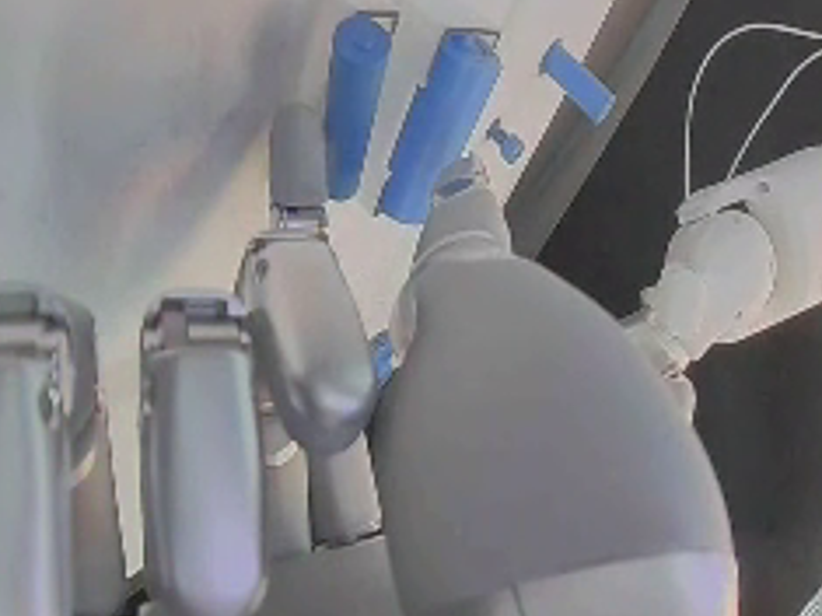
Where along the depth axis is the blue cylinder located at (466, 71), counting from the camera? 148mm from the camera.
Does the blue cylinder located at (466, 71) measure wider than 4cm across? Nope.
